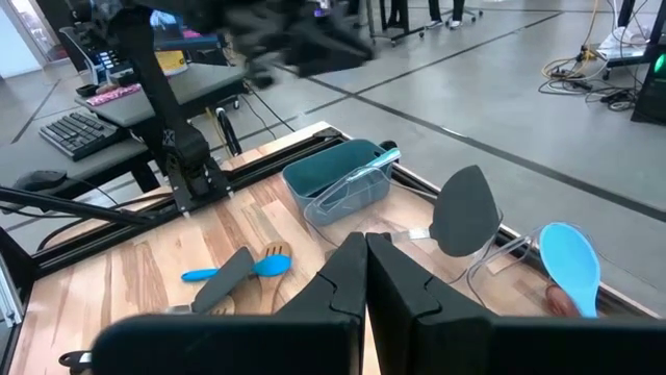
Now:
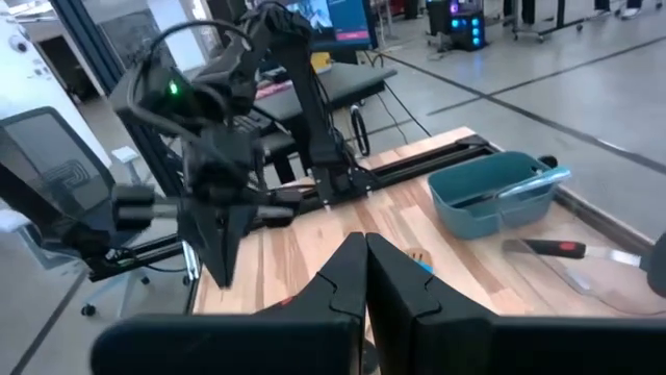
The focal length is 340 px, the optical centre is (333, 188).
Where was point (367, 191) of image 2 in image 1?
[228, 191]
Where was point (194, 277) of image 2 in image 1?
[14, 323]
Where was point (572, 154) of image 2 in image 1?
[423, 142]
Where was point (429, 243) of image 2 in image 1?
[290, 235]
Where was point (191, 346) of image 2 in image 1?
on the gripper
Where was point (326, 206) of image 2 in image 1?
[184, 213]
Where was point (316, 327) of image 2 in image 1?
on the gripper
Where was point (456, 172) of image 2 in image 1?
[309, 163]
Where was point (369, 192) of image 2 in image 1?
[231, 192]
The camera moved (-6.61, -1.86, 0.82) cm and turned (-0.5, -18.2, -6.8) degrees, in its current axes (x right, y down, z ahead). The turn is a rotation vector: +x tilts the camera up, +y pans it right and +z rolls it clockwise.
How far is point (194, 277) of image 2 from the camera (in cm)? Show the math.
Same point in image 1: (14, 323)
Lens distortion: small
With the camera's turn undone = (14, 323) rotated by (0.5, 18.2, 6.8) degrees = (165, 268)
Parallax in x = 165 - 194 = -29 px
Pixels from centre = 165 - 333 = -168 px
Depth = (focal length * move right - pixels from centre * move ahead) / parallax = (340 * (-6.61) - (-168) * 0.82) / (-29) = (-2247.4 - (-137.76)) / (-29) = -2109.64 / (-29) = 72.7 cm
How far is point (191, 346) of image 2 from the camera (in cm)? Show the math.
Same point in image 1: it moves with the camera, so can't triangulate
Depth by eye ~ 3.5 cm
